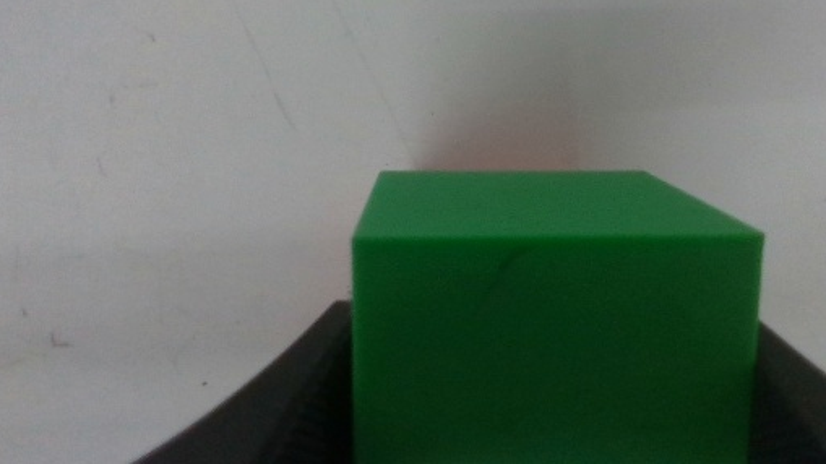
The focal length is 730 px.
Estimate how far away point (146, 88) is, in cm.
19.8
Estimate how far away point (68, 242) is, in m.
0.200
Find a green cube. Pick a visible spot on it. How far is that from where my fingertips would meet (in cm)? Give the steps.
Where the fingertips would meet: at (531, 366), depth ≈ 11.9 cm
Green cube: at (557, 286), depth ≈ 10.3 cm
Ahead = object depth - fingertip depth = 10.3 - 11.9 = -1.6 cm
Right of the fingertips ≈ 0.3 cm
Down from the fingertips ≈ -1.5 cm
Distance = √(ahead² + right² + down²) = √((-1.6)² + 0.3² + (-1.5)²) = 2.2 cm
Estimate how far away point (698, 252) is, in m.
0.106
